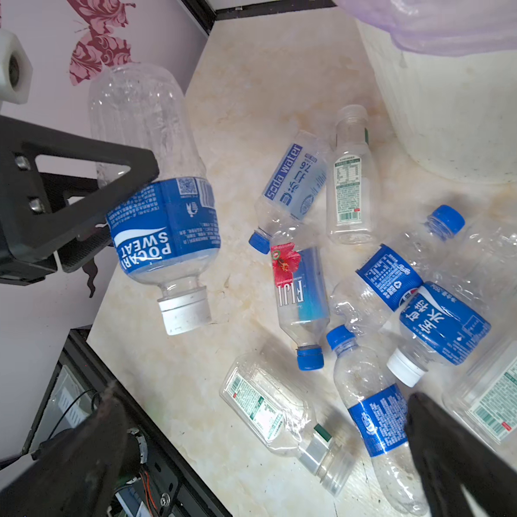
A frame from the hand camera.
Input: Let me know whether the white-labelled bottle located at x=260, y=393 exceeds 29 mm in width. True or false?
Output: true
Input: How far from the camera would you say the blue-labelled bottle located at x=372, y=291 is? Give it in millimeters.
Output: It's 300 mm away.
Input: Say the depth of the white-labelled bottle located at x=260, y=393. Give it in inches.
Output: Roughly 13.0 in.
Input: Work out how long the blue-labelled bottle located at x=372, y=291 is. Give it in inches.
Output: around 6.0 in
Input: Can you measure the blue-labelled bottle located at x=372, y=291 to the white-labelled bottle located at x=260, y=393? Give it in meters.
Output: Best guess: 0.165 m.
